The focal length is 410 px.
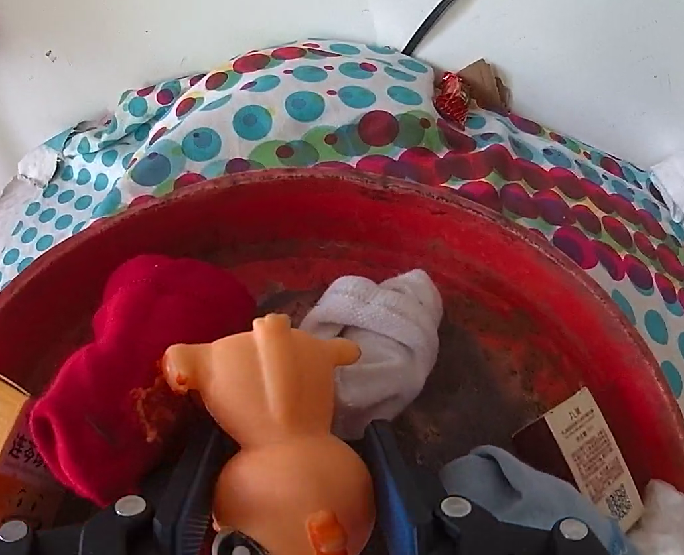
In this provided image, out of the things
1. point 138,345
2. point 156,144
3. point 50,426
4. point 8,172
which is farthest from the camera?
point 8,172

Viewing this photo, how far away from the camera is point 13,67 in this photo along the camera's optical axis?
0.404 m

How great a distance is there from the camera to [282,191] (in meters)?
0.182

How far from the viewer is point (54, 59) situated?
0.391 meters

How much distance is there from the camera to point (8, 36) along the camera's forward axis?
35.7 cm

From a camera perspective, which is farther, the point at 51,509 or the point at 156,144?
the point at 156,144

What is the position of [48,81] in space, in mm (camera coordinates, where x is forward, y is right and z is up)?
(423, -404, 299)

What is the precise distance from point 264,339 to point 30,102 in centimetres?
65.6

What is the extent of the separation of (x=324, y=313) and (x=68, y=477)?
9.9 centimetres

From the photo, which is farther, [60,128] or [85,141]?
[60,128]

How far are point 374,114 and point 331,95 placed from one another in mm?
31

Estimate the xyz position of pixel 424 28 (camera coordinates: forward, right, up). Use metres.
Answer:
(0.298, 0.076, 0.214)

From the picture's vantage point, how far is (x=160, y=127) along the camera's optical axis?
0.285 m

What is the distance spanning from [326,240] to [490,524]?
156 millimetres

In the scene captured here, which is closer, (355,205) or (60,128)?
(355,205)

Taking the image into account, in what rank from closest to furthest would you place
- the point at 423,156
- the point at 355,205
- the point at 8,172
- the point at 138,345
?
the point at 138,345
the point at 355,205
the point at 423,156
the point at 8,172

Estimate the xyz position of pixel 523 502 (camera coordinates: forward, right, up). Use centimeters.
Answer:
(9.8, 5.6, -6.4)

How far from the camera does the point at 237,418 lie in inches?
3.81

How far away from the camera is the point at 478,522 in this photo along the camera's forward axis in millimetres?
67

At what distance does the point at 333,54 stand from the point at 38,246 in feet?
1.237

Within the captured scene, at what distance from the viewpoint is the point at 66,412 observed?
8.0cm

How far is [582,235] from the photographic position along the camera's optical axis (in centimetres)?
23.5

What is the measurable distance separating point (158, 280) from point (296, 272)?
77 mm
